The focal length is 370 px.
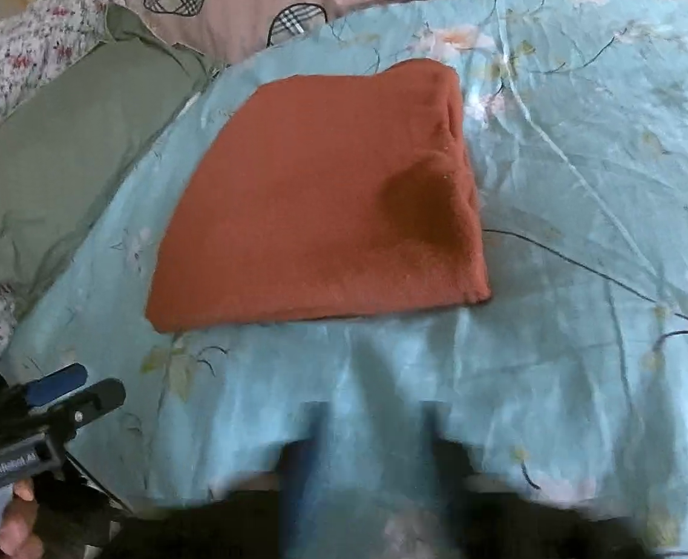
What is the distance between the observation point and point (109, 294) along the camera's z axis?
1.154ft

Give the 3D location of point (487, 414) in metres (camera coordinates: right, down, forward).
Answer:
(0.055, 0.052, 0.130)

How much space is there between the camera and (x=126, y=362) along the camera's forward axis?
26.2 cm

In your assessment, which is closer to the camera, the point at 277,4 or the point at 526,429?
the point at 526,429

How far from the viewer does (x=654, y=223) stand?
0.140 m

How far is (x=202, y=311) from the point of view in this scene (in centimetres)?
23.0

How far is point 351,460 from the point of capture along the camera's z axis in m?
0.152

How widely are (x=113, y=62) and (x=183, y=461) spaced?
2.503 feet

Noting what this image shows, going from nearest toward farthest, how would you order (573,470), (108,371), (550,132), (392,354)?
(573,470), (392,354), (550,132), (108,371)

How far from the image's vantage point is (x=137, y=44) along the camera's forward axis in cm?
59.4

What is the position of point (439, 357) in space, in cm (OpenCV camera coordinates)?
(4.2, 3.4, 15.9)

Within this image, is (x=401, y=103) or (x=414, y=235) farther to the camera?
(x=401, y=103)

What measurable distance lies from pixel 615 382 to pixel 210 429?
204 millimetres

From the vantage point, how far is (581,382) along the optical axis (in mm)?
118

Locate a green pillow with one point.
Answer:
[60, 160]

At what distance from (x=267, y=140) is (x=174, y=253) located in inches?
4.79

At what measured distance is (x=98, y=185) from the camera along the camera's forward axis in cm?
52.0

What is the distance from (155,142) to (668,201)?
2.373ft
